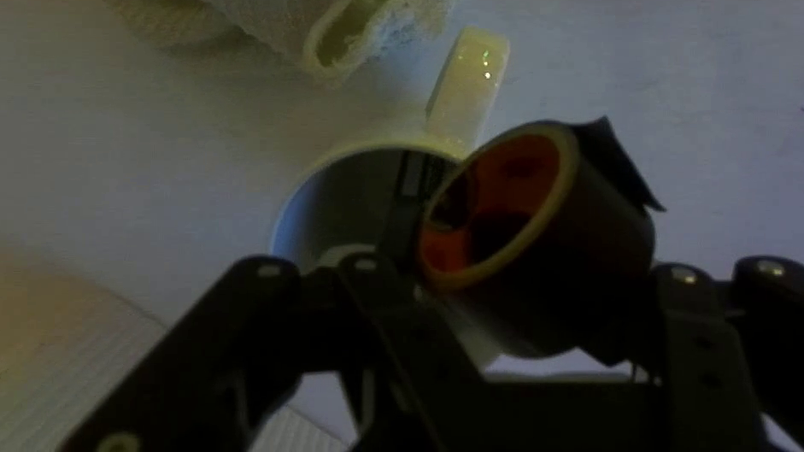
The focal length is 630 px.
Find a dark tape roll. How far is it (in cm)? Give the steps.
Pixel: (536, 224)
Endpoints: (448, 297), (641, 178)
Size in pixels = sqrt((641 - 448)^2 + (297 - 178)^2) = 227 px
True size ≈ 4.9 cm
Distance from the camera = focal length * true size / size in pixels = 630 * 4.9 / 227 = 13.6 cm
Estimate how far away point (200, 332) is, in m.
0.103
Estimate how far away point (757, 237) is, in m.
0.267
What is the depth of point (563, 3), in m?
0.257
